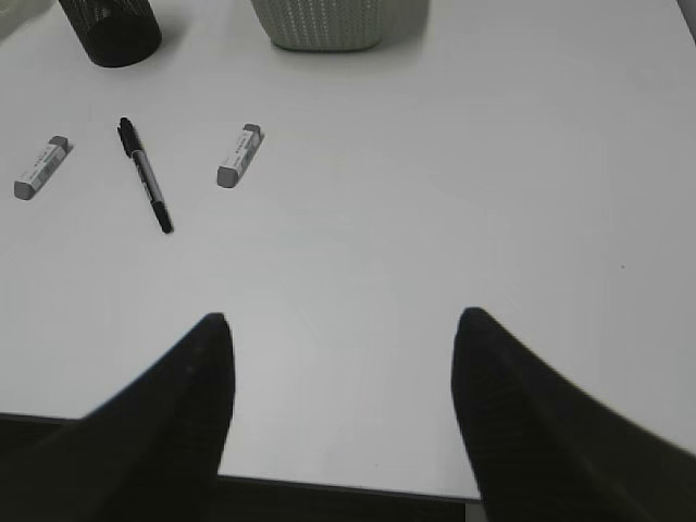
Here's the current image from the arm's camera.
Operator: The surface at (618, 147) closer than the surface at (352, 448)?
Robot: No.
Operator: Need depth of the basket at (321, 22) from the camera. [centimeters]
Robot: 48.9 cm.
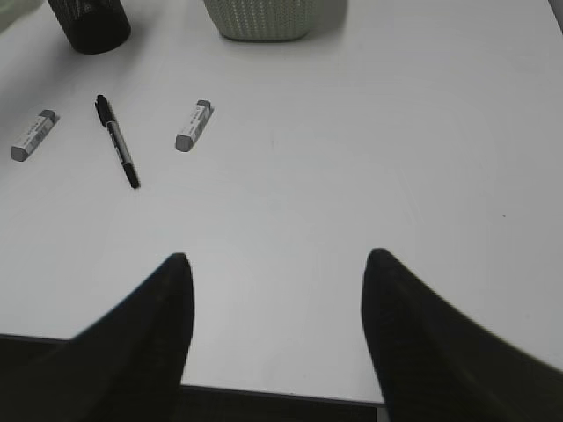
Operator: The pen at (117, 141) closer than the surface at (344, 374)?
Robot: No.
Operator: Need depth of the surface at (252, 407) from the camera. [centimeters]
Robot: 30.4 cm.
